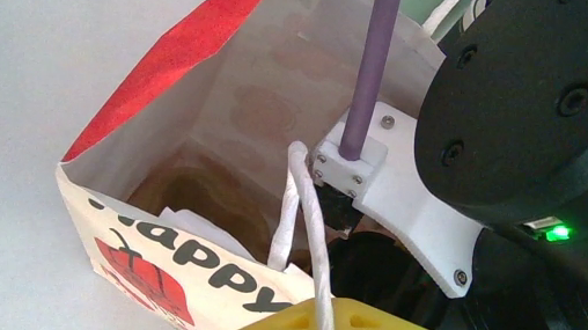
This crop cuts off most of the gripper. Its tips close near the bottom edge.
Input: How far forward along the approach axis does the gift bag at [171, 182] sit relative to the gripper's fingertips? I need it in centimeters.
Output: 22.5 cm
Input: Which side would I find the gift bag at [171, 182] on relative to my fingers, left or right?
Output: Left
